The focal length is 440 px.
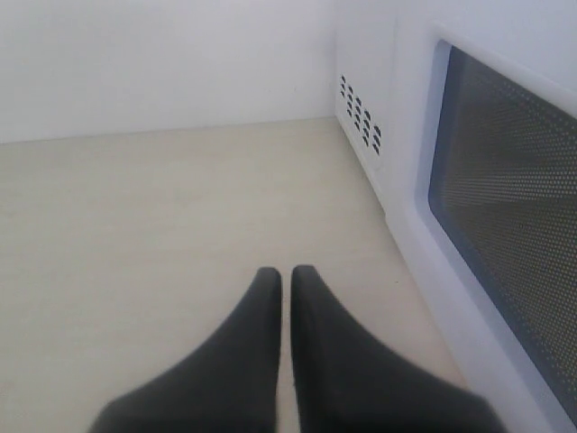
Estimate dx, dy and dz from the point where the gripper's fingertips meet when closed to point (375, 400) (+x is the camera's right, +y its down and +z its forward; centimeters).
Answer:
(1.0, -0.6, -6.3)

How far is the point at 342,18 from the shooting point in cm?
56.0

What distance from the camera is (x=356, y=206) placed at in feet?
1.584

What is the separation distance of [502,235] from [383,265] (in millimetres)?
166

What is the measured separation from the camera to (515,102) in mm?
219

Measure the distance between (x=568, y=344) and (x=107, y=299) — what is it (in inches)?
12.96

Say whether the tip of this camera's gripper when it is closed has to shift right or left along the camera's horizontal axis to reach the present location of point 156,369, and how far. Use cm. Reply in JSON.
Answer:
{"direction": "left", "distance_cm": 9.4}

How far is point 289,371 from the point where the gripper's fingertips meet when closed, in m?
0.216

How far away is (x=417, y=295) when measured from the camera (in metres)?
0.368

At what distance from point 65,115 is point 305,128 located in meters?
0.339

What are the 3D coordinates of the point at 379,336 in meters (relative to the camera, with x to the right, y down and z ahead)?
(0.069, 0.105, 0.335)

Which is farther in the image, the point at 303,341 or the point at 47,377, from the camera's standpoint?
the point at 47,377

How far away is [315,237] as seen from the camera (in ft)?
1.437

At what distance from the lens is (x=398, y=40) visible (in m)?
0.360

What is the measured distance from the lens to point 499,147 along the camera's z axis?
0.784 feet

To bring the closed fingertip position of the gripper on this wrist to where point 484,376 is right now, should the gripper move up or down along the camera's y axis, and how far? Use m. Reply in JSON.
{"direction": "down", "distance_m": 0.076}

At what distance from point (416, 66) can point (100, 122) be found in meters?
0.476

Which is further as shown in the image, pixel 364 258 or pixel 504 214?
pixel 364 258

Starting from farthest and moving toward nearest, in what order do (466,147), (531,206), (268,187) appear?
(268,187) > (466,147) > (531,206)

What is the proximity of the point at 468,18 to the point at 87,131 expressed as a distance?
0.556m

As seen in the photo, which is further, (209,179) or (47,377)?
(209,179)

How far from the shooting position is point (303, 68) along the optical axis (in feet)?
2.050

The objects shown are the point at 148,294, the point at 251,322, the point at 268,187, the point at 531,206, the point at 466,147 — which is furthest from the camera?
the point at 268,187

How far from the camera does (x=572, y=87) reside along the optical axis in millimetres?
166

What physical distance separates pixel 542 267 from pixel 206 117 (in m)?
0.523

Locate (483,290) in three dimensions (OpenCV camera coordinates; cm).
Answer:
(11.8, 5.6, 26.7)

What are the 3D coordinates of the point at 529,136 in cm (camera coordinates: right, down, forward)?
(11.5, -2.8, 21.2)
